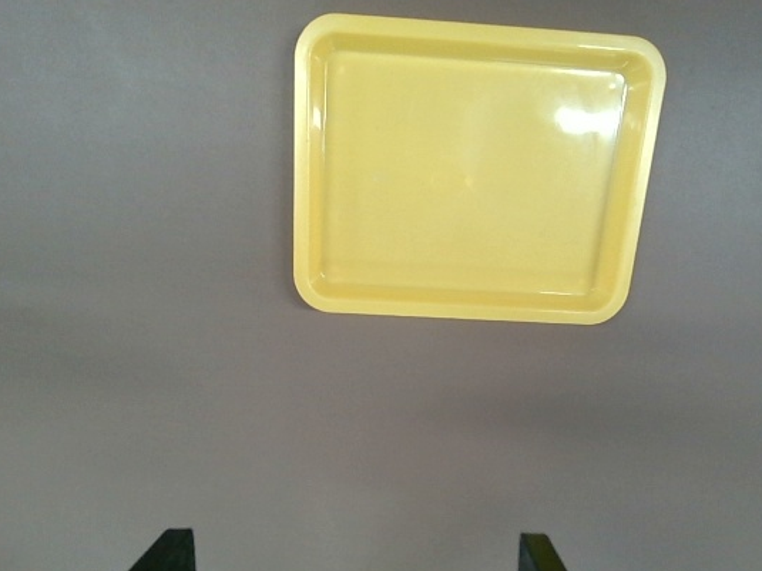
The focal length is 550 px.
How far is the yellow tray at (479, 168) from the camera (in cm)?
52.2
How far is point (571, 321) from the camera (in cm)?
56.2
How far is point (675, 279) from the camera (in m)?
0.576
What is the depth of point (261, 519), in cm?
64.3
